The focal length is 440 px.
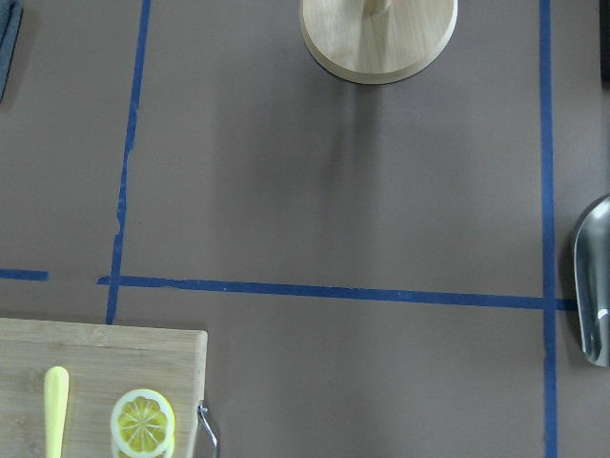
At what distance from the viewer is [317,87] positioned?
1.428 ft

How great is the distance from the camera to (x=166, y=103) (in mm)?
454

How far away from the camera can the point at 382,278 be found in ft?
1.322

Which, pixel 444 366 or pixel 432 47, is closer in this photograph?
pixel 444 366

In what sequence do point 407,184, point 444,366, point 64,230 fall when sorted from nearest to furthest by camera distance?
point 444,366
point 407,184
point 64,230

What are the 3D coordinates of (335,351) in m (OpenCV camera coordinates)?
(0.026, 0.112, 0.400)

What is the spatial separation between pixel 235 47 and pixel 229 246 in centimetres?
20.5

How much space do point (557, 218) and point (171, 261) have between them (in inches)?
14.14

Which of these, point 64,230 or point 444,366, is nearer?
point 444,366

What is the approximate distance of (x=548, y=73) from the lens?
40.8 cm

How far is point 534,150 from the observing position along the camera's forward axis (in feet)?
1.313

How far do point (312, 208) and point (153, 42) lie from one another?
248 millimetres

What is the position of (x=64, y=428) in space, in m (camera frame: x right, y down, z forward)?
(-0.223, 0.185, 0.404)

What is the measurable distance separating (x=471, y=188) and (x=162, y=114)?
0.313 metres

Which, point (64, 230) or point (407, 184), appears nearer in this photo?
point (407, 184)

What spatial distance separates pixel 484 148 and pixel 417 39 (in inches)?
4.75

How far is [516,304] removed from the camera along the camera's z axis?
0.385m

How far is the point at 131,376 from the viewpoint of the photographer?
40.4 cm

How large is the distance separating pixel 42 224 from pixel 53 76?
0.161m

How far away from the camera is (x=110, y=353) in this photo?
16.14 inches

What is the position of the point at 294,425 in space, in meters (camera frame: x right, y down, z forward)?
(-0.011, 0.177, 0.396)

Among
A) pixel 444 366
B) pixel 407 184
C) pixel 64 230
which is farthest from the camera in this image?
pixel 64 230

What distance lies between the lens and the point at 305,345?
40.4 cm
